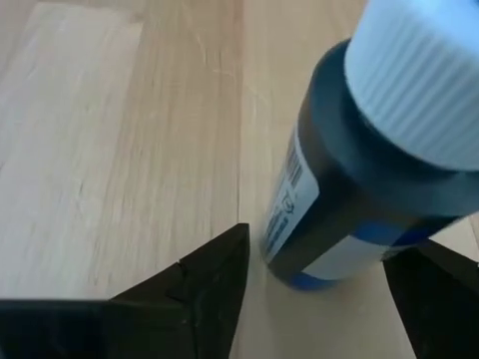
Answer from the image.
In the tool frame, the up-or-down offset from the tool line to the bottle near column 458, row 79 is 5 cm up.
